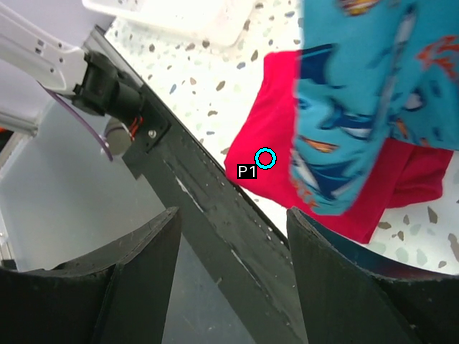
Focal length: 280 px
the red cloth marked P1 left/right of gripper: right
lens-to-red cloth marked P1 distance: 14.6 in
